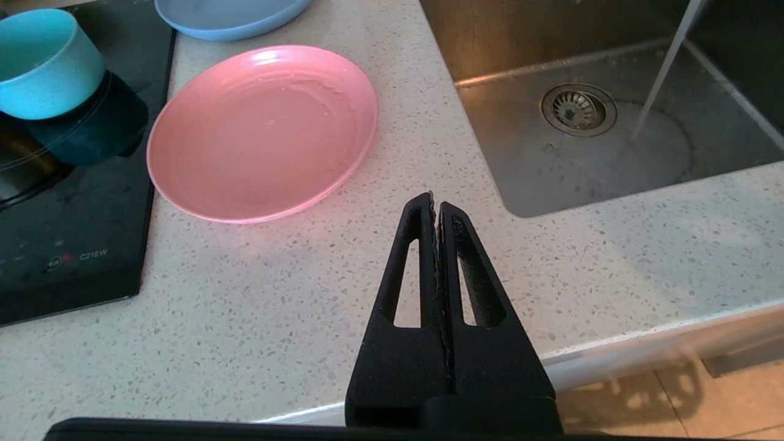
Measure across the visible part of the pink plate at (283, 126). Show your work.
True size ≈ 19.7 cm
Opposite edges: (152, 178), (374, 91)
Apparent size = √((374 - 152)² + (178 - 91)²) = 238 px
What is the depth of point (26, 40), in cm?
40.3
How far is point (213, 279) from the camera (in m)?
0.301
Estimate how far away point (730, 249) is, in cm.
27.8
